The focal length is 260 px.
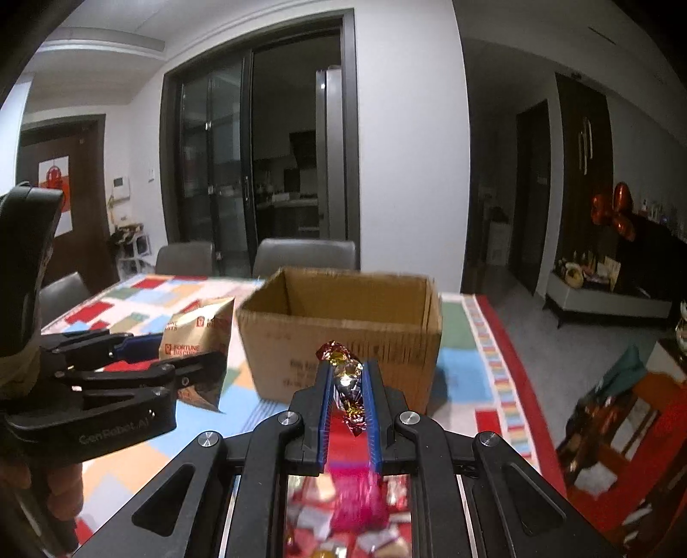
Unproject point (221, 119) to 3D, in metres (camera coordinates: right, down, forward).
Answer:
(-0.878, -1.224, 1.391)

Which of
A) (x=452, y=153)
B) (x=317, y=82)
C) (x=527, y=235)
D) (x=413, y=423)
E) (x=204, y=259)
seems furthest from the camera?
(x=527, y=235)

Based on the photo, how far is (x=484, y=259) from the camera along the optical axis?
10.466 ft

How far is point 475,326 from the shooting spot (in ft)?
1.71

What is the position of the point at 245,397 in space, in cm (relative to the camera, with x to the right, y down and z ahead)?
(-15.4, 15.3, 35.7)

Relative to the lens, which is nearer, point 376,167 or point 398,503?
point 398,503

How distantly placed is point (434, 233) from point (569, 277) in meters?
1.32

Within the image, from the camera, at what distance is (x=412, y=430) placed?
6.9cm

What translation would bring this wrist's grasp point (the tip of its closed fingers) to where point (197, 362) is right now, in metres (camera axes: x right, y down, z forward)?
(-0.088, 0.002, 0.003)

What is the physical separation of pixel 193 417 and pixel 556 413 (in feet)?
5.13

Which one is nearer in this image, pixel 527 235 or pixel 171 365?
pixel 171 365

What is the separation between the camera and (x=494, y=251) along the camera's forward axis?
3094mm

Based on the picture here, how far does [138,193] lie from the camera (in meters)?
1.63

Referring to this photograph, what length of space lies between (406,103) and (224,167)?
4.104 ft

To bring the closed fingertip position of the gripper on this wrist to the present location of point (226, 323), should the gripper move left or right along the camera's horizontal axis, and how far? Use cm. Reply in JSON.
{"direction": "left", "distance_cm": 8.1}

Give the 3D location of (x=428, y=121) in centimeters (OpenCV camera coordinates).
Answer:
(41.8, -89.6, 110.4)

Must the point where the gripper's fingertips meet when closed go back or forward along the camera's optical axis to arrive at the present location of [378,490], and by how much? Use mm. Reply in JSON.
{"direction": "forward", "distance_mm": 78}

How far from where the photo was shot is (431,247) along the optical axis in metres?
1.39

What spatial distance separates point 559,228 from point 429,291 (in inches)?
91.56

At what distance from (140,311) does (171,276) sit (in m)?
0.32

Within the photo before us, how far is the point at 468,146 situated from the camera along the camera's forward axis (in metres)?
1.11

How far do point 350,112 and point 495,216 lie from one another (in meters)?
2.80

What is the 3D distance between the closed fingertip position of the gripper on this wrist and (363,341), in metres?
0.13

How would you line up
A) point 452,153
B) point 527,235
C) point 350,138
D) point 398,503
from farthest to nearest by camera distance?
point 527,235
point 350,138
point 452,153
point 398,503

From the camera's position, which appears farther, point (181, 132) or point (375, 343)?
point (181, 132)

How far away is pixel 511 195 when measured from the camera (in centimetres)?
284.7

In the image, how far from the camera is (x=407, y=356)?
0.26 meters
